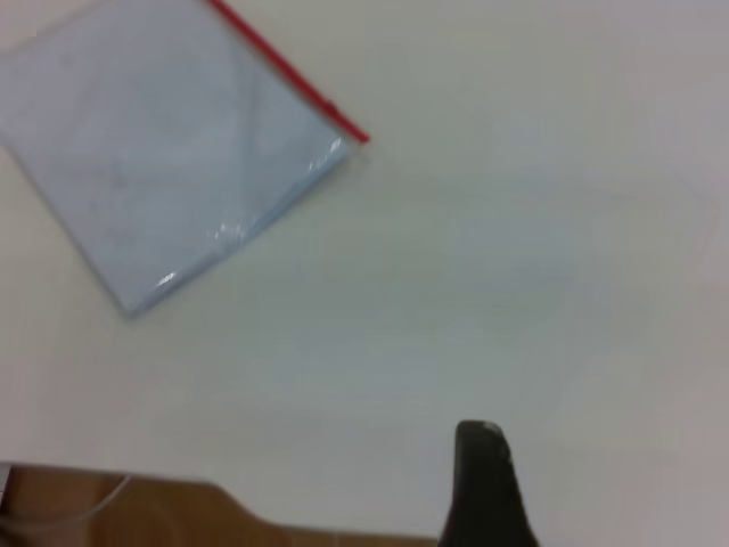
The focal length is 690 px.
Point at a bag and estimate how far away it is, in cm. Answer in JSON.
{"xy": [171, 149], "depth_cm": 58.9}
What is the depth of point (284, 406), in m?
0.490
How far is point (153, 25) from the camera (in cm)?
64.9
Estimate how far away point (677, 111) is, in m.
0.562
